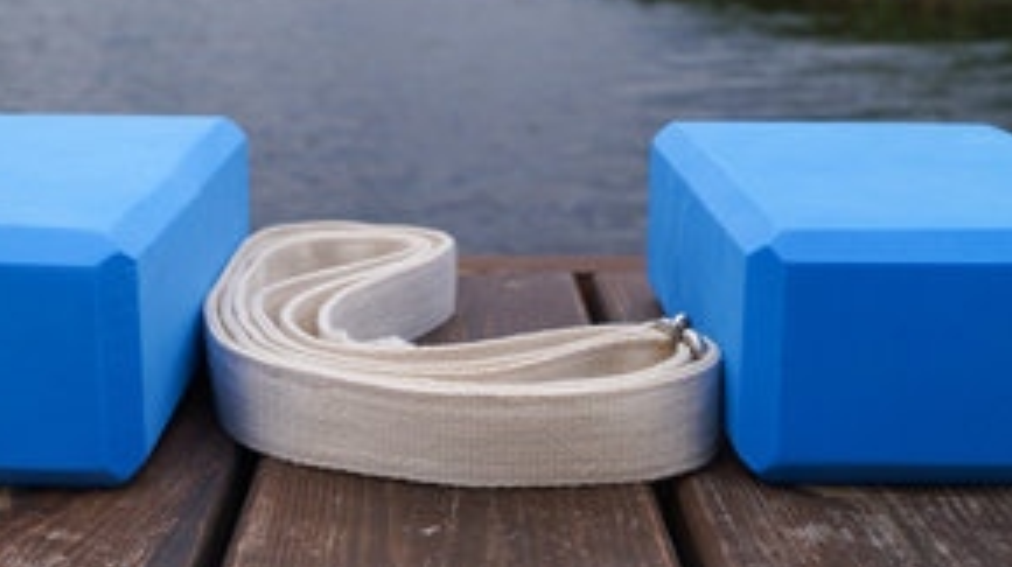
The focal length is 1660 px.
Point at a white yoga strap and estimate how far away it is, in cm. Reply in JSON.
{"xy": [439, 397], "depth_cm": 52.5}
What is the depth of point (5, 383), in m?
0.51
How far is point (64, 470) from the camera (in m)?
0.52
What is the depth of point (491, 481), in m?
0.53
